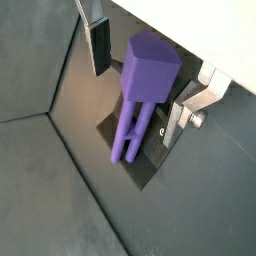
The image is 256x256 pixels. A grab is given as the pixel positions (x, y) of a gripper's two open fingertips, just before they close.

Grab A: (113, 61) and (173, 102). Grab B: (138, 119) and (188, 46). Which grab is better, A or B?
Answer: A

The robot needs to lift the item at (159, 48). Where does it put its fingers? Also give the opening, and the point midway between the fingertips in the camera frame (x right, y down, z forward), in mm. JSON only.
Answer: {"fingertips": [[123, 106], [165, 32]], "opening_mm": 75, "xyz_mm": [19, -46, 173]}

